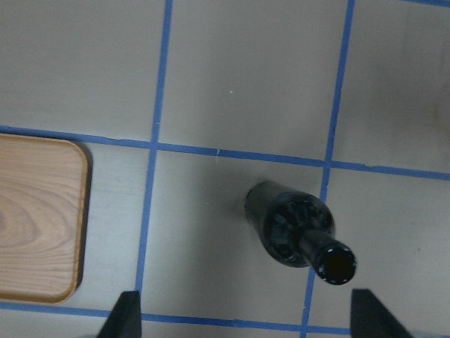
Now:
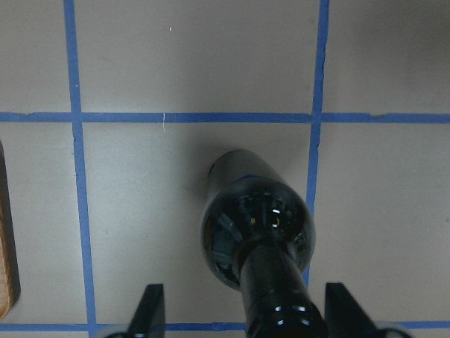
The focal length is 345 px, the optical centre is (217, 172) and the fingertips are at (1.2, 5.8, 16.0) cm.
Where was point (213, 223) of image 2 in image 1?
[270, 220]
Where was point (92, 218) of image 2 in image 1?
[151, 223]
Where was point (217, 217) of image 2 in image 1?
[273, 216]
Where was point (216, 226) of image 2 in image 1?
[273, 222]
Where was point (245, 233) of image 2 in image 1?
[294, 224]
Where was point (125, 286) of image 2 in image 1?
[167, 281]
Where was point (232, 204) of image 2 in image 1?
[282, 208]
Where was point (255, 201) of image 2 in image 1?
[298, 205]
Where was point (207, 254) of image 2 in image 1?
[266, 240]
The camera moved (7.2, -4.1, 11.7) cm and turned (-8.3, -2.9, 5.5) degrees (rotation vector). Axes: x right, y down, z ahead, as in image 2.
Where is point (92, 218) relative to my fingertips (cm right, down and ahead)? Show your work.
Match in image 1: (151, 223)
Lens distortion: small
With the camera's turn undone = (151, 223) rotated by (8.3, 2.9, -5.5) degrees = (172, 178)
Disparity in x = 172 - 92 = 80 px
Pixels from centre = 172 - 217 = -45 px
Depth = (focal length * move right - pixels from centre * move ahead) / disparity = (345 * 7.2 - (-45) * 11.7) / 80 = (2484 - (-526.5)) / 80 = 3010.5 / 80 = 37.6 cm
Right of the camera = (x - centre x) * depth / focal length = (92 - 217) * 37.6 / 345 = -13.6 cm
Down from the camera = (y - centre y) * depth / focal length = (218 - 172) * 37.6 / 345 = 5.0 cm
From the fingertips = (right, down, depth) - fingertips = (-13.6, 5.0, 37.6) - (1.2, 5.8, 16.0) = (-14.8, -0.8, 21.6) cm
Is that point where the fingertips would close? no
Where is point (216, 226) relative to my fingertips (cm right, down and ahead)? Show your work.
Match in image 1: (273, 222)
Lens distortion: small
With the camera's turn undone = (273, 222) rotated by (8.3, 2.9, -5.5) degrees = (293, 166)
Disparity in x = 293 - 216 = 77 px
Pixels from centre = 293 - 217 = 76 px
Depth = (focal length * move right - pixels from centre * move ahead) / disparity = (345 * 7.2 - 76 * 11.7) / 77 = (2484 - 889.2) / 77 = 1594.8 / 77 = 20.7 cm
Right of the camera = (x - centre x) * depth / focal length = (216 - 217) * 20.7 / 345 = -0.1 cm
Down from the camera = (y - centre y) * depth / focal length = (226 - 172) * 20.7 / 345 = 3.2 cm
From the fingertips = (right, down, depth) - fingertips = (-0.1, 3.2, 20.7) - (1.2, 5.8, 16.0) = (-1.3, -2.6, 4.7) cm
Is that point where the fingertips would close? no
